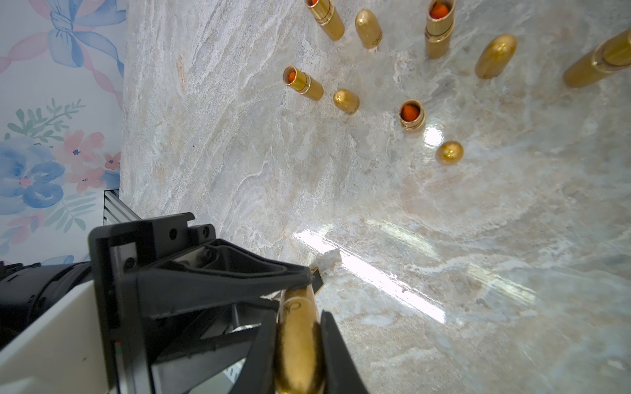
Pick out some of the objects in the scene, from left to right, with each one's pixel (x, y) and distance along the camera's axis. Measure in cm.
gold lipstick cap: [347, 101], 21.3 cm
gold lipstick cap: [368, 29], 19.7 cm
gold lipstick cap: [419, 122], 17.5 cm
gold lipstick cap: [450, 152], 17.1 cm
gold lipstick cap: [497, 55], 15.4 cm

